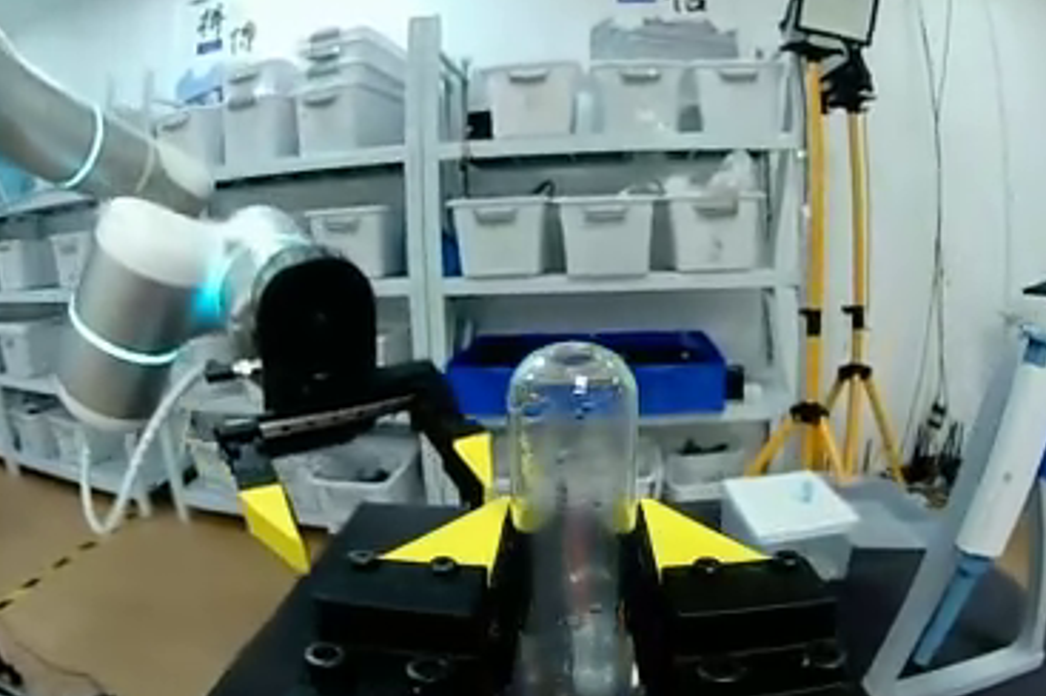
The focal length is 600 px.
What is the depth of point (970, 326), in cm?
229.3
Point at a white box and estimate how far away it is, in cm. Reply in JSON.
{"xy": [494, 226], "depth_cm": 174.9}
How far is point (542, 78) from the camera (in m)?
1.739
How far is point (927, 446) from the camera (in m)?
2.260
